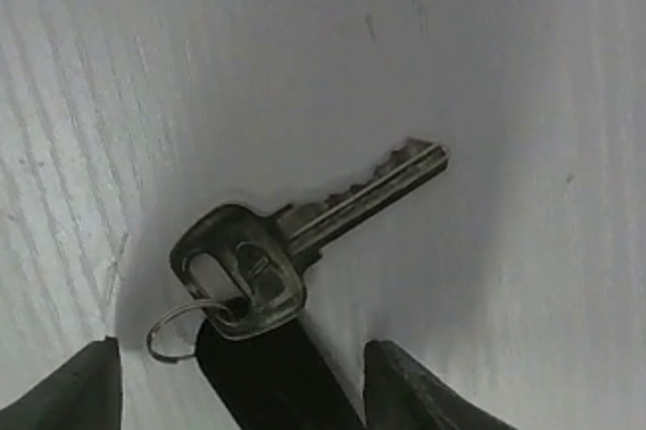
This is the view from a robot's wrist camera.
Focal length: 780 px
Is the gap between the fingertips and the black key tag smaller than 2cm?
Yep
